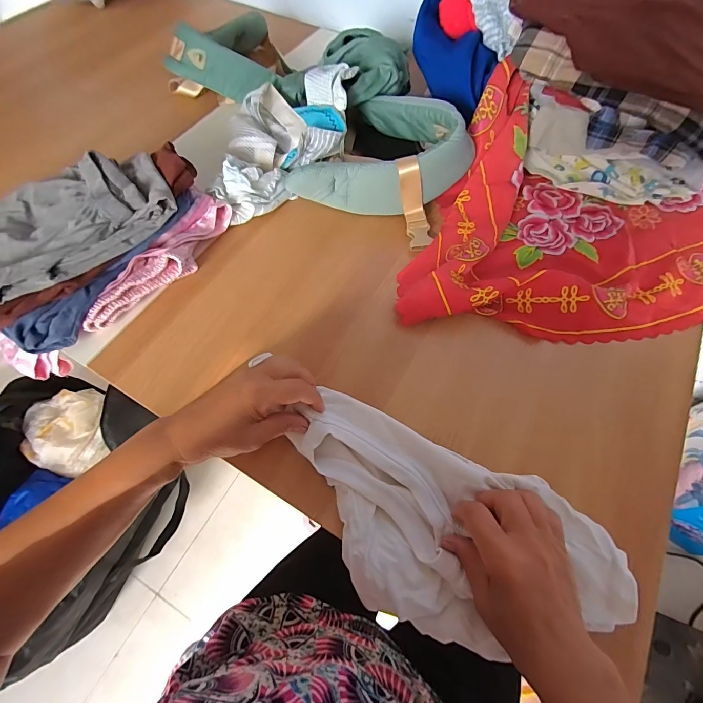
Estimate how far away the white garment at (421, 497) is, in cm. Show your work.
Endpoints: (289, 439), (636, 588)
Real size ≈ 33.8 cm
Size in pixels = √((636 − 289)² + (588 − 439)²) = 378 px
Focal length ≈ 360 px
Depth = focal length × real size ÷ size in pixels = 360 × 33.8 ÷ 378 = 32.2 cm
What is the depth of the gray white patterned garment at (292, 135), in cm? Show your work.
Endpoints: (219, 199), (357, 67)
Real size ≈ 27.2 cm
Size in pixels = √((357 − 219)² + (199 − 67)²) = 191 px
Depth = focal length × real size ÷ size in pixels = 360 × 27.2 ÷ 191 = 51.3 cm
